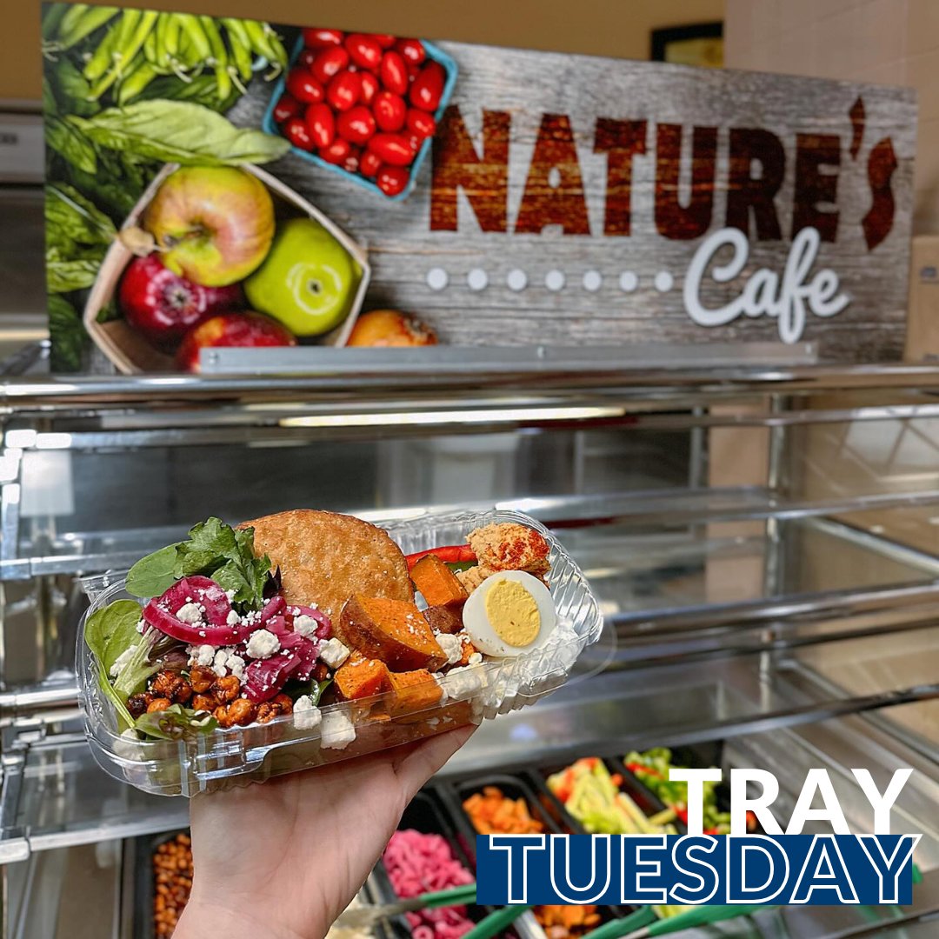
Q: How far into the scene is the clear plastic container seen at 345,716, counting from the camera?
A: 613 mm
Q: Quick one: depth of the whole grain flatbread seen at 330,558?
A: 666 mm
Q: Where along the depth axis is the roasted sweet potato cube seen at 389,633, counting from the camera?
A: 619 mm
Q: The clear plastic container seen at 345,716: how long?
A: 214 mm
